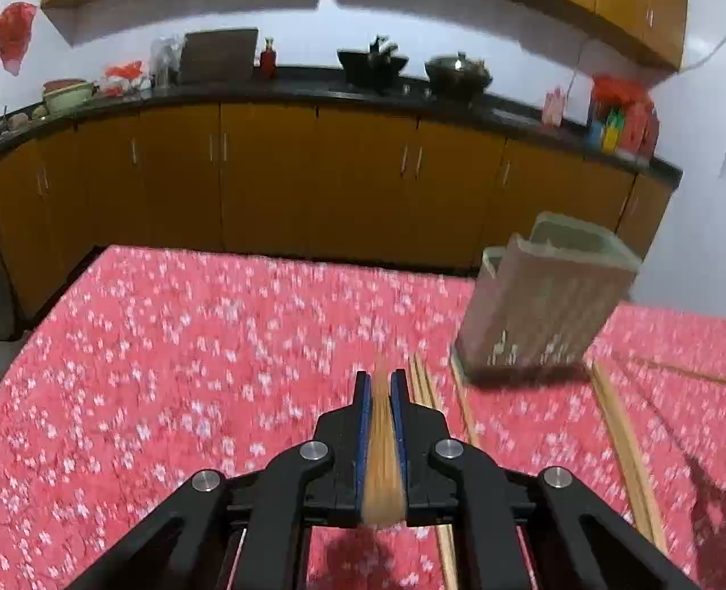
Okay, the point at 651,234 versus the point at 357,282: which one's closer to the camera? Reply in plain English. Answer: Between the point at 651,234 and the point at 357,282, the one more in the foreground is the point at 357,282.
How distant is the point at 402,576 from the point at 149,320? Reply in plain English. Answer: The Euclidean distance from the point at 149,320 to the point at 402,576 measures 30.9 centimetres.
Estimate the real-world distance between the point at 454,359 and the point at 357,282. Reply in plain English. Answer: The distance separating the point at 454,359 and the point at 357,282 is roughly 14.4 centimetres.
